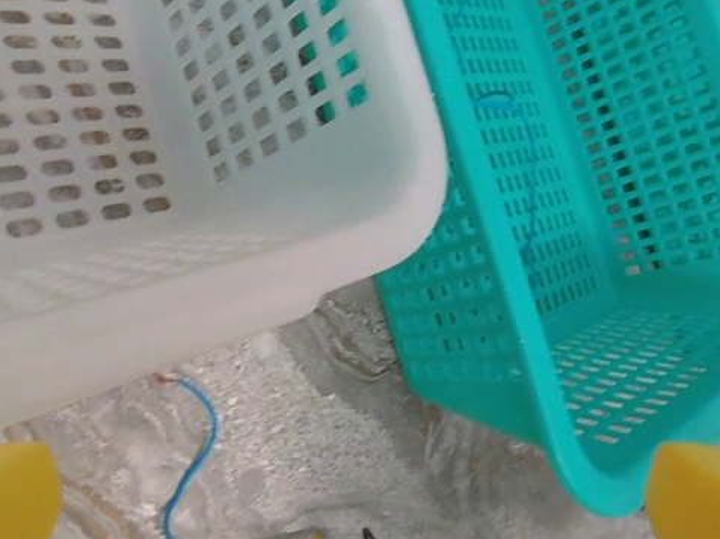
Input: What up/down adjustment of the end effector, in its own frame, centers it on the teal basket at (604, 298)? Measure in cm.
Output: It's 12.1 cm down in the gripper's frame.
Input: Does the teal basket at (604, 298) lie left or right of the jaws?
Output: Confirmed: right.
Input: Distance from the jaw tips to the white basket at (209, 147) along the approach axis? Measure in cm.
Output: Roughly 15.7 cm ahead of the tips.
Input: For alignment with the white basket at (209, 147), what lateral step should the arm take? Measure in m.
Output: Something like 0.055 m left.
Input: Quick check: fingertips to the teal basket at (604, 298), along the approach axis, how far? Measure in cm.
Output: Looks like 26.8 cm.
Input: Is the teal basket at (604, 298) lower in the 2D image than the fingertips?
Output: No.
